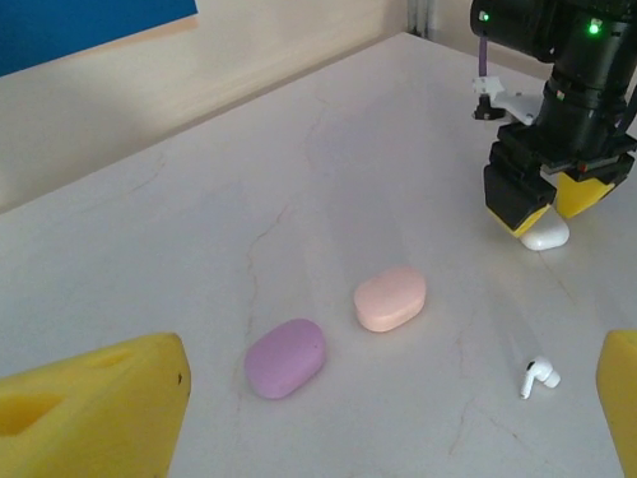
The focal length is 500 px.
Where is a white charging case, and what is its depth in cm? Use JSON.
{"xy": [545, 236], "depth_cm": 44.2}
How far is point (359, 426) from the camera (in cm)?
33.4
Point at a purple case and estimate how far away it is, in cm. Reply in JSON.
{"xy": [286, 358], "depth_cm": 35.0}
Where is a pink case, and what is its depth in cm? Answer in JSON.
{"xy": [390, 300], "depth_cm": 38.7}
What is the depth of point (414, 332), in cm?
39.0
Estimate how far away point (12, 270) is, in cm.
45.3
